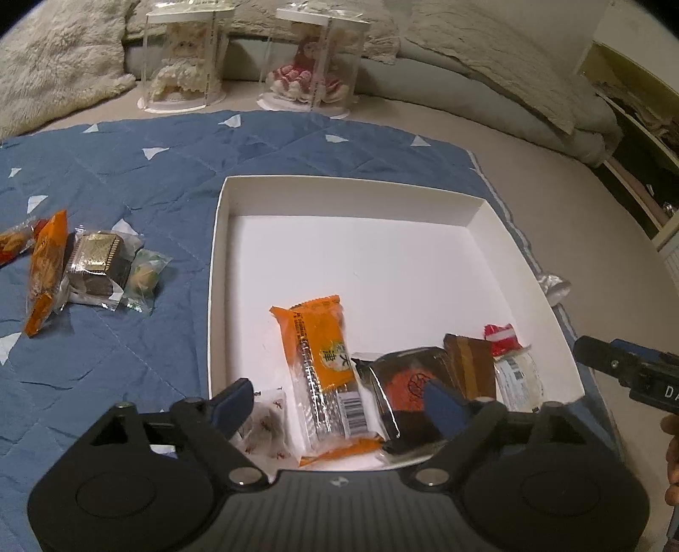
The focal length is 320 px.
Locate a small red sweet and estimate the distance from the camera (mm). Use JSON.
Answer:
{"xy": [501, 338], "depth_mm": 285}

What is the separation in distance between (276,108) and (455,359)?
551 mm

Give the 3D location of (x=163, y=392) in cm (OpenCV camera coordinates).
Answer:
(-13.0, 6.2, 20.3)

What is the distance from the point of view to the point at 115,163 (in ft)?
1.037

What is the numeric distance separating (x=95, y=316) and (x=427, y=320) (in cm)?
30.7

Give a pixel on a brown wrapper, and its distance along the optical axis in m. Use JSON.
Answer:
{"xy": [471, 361], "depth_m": 0.263}

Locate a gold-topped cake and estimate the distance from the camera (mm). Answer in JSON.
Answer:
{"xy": [98, 263], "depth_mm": 219}

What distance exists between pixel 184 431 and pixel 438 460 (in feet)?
0.220

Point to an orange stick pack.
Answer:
[45,272]

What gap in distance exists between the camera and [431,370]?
0.752ft

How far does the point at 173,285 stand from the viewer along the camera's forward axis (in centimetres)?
25.6

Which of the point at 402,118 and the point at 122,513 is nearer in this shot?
the point at 122,513

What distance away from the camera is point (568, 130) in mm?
759

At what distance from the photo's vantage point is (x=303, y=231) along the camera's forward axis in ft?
1.049

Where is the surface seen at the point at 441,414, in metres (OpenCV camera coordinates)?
(0.042, 0.043, 0.121)

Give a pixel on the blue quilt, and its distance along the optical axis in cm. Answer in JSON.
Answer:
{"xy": [127, 170], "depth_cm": 31.4}

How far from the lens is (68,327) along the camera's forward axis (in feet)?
0.664

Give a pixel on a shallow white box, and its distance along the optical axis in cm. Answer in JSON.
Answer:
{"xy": [217, 272], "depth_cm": 22.9}

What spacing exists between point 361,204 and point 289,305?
0.148 m

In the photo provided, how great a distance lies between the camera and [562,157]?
88.7cm

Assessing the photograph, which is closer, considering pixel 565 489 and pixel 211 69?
pixel 565 489

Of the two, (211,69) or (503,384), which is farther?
(211,69)

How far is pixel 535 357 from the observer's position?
0.956ft
